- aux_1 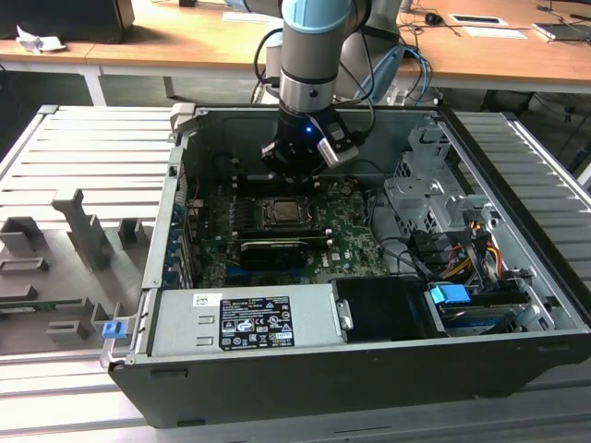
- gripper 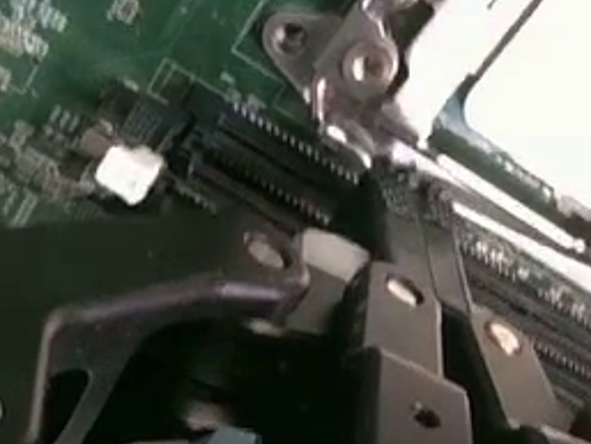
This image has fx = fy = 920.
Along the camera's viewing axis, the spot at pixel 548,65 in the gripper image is 0.15 m out.
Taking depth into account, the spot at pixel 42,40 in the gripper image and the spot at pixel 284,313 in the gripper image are 0.08 m apart.
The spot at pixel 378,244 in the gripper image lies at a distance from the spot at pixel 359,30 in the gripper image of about 0.04 m.
